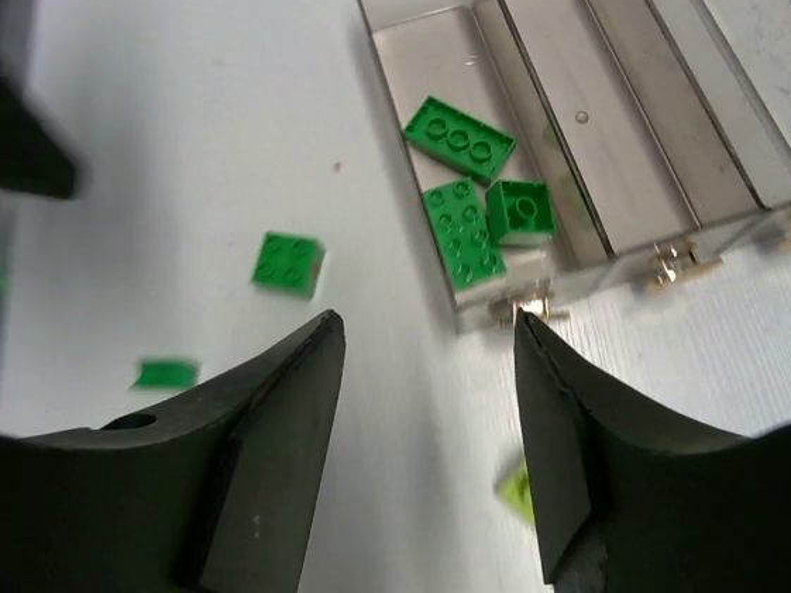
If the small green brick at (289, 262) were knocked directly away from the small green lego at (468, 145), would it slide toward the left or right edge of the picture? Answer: left
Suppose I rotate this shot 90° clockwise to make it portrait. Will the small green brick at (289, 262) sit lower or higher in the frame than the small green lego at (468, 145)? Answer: higher
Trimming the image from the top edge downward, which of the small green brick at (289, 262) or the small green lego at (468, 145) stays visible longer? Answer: the small green brick
